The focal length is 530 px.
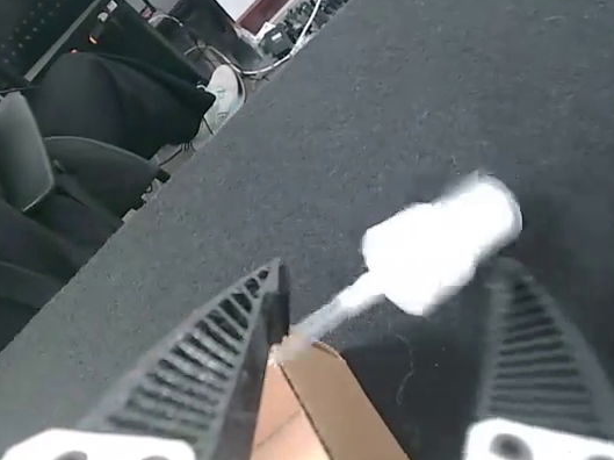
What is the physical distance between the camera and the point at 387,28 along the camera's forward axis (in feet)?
0.66

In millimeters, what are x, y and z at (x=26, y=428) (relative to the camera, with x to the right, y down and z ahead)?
(-118, 83, 231)

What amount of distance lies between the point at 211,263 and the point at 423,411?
9.8 centimetres

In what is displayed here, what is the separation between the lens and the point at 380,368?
0.525 feet

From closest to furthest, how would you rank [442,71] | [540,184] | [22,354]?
[540,184], [442,71], [22,354]

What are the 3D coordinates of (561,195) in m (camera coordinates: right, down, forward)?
(0.071, -0.010, 0.146)

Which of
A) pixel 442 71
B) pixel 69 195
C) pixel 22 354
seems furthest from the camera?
pixel 69 195

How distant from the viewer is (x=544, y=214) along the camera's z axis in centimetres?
14.7

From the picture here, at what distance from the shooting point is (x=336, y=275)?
0.18 metres

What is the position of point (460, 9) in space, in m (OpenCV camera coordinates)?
(0.055, -0.079, 0.186)

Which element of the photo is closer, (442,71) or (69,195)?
(442,71)

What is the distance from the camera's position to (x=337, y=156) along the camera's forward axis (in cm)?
19.5

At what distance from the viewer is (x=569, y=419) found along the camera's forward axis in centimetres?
8.2

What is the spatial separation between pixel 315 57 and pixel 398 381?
134mm

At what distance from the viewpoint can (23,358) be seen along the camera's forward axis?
24.9 centimetres

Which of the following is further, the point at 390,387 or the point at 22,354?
the point at 22,354

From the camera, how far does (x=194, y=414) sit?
0.09 meters

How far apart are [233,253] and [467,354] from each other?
95mm

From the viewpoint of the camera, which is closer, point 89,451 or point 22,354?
point 89,451

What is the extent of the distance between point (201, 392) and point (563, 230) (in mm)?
105

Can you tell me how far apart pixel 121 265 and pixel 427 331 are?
0.14 m

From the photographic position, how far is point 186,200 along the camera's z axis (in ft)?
0.75

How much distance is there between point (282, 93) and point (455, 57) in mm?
74
